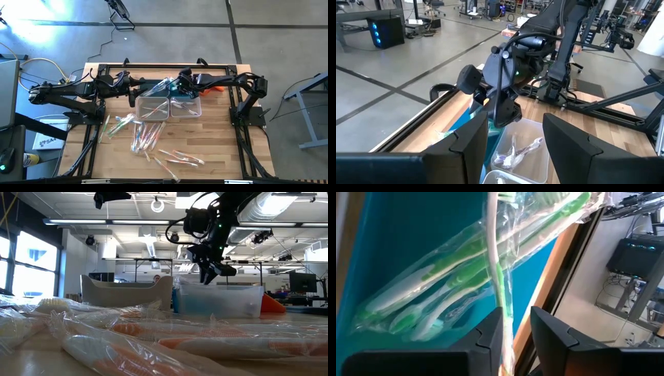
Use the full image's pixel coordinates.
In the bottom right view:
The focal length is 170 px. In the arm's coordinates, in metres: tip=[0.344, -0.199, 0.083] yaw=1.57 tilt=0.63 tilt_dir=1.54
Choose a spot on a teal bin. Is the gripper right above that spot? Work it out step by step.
Teal bin: pixel (413, 233)
Spot straight below the gripper: (511, 306)
Offset right in the image ≈ -0.045 m
Offset up in the image ≈ 0.048 m
Image right, in the arm's axes = (cos(yaw), sin(yaw)) = (cos(1.57), sin(1.57)) = (0.001, 1.000)
Image up, in the arm's axes = (-sin(yaw), cos(yaw)) = (-1.000, 0.001)
Move = offset right × image right + offset up × image up = -0.045 × (0.001, 1.000) + 0.048 × (-1.000, 0.001) = (-0.048, -0.045) m
Goal = tip + move = (0.344, -0.199) + (-0.048, -0.045) = (0.296, -0.244) m
Length of the move = √((-0.048)² + (-0.045)²) = 0.066 m
Lined up (within 0.02 m)? 0.066 ≥ 0.02, so no
